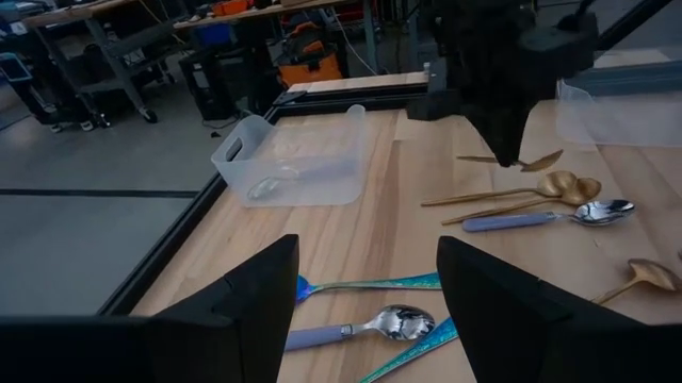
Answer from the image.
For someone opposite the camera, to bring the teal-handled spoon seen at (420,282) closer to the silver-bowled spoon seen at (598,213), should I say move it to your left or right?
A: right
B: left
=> B
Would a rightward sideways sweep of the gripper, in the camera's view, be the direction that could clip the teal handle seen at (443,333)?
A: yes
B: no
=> A
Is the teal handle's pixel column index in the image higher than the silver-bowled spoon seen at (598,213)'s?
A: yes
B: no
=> B
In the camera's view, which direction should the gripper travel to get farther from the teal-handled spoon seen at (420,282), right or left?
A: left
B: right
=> A
